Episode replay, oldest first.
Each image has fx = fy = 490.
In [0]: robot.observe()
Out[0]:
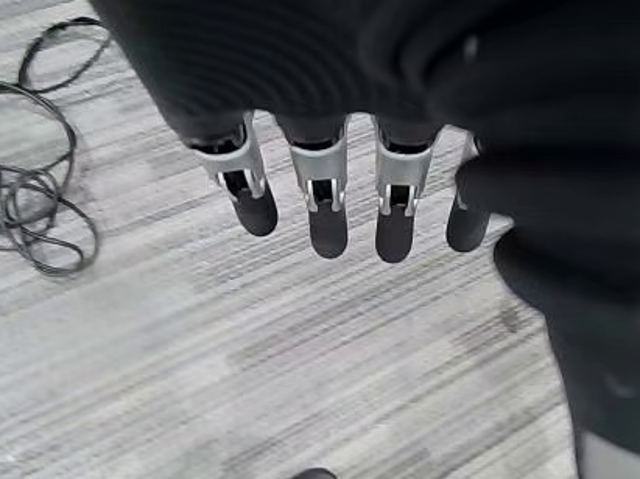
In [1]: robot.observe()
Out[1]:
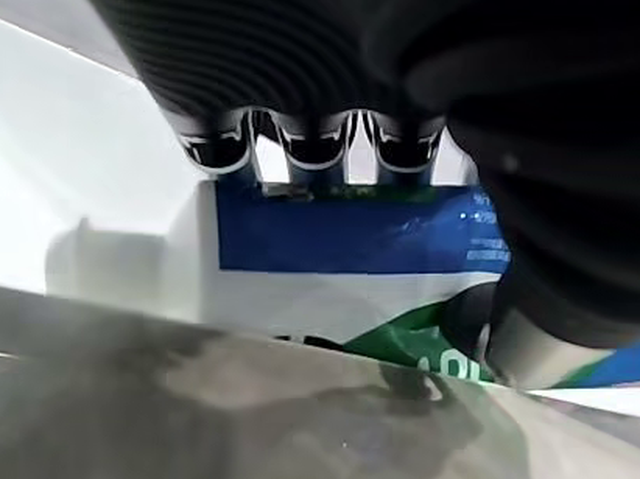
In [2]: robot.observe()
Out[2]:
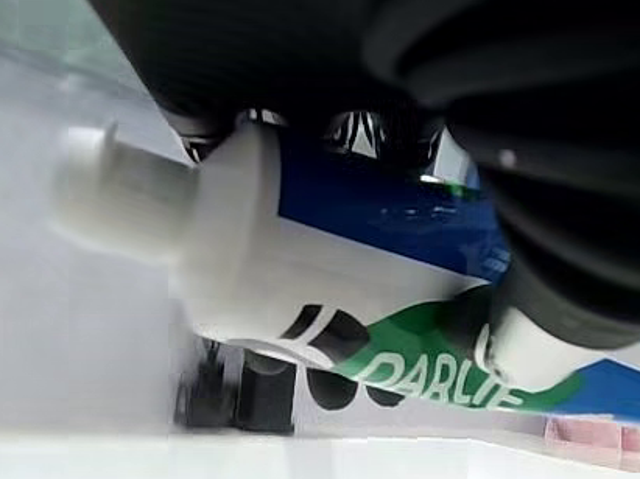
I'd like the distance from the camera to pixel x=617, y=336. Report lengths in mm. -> 72
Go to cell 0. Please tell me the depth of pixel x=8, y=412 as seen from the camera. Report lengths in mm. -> 663
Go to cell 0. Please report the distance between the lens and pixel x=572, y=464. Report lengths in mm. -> 622
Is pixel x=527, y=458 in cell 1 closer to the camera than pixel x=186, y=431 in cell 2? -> yes
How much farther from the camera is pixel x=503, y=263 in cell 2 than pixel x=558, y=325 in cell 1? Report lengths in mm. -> 38
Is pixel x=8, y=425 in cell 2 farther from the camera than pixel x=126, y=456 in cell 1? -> yes
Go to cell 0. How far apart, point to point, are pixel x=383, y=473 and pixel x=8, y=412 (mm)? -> 498
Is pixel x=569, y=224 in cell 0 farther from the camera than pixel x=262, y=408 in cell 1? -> no
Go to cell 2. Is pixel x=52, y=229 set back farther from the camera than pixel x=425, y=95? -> yes
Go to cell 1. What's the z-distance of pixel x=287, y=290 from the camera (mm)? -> 128
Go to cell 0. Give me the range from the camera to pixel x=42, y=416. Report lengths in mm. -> 663
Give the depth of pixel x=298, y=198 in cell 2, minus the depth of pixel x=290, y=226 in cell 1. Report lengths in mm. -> -31
